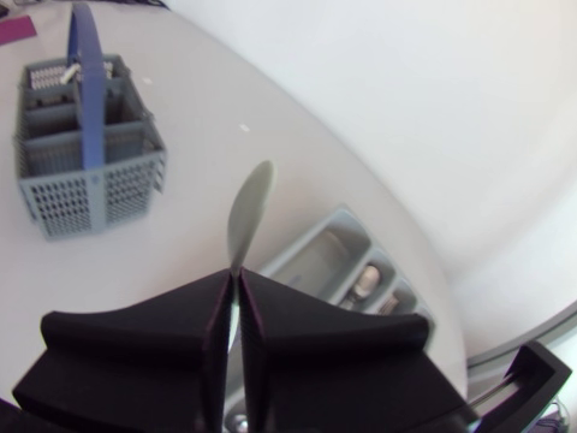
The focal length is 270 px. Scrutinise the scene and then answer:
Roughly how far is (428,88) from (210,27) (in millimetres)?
728

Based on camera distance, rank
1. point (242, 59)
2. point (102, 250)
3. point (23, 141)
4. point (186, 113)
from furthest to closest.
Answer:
point (242, 59)
point (186, 113)
point (102, 250)
point (23, 141)

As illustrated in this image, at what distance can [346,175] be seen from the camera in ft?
2.048

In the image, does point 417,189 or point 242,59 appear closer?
point 417,189

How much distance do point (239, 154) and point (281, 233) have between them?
0.166 metres

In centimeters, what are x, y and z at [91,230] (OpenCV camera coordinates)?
(-22.3, 1.9, 25.5)

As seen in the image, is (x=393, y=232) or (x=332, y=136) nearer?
(x=393, y=232)

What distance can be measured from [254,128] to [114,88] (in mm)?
308

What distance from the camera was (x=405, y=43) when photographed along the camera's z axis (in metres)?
0.513

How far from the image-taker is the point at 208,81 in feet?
1.875

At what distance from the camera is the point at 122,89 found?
0.285 metres

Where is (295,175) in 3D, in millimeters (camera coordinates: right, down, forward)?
(13, -79, 521)

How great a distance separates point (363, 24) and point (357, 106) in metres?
0.219

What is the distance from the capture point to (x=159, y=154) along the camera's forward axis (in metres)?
0.244

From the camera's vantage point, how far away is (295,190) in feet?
1.620

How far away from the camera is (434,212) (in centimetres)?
65.9

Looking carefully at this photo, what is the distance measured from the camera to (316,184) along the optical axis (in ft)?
1.766
